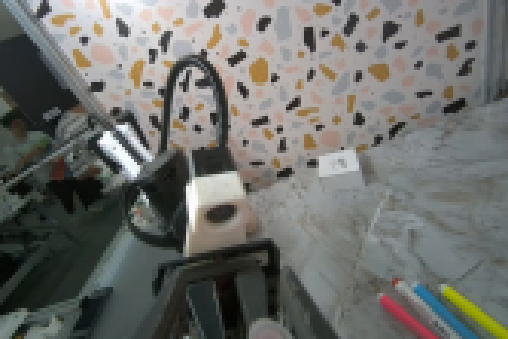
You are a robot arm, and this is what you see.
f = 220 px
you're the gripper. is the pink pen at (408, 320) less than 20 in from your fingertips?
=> yep
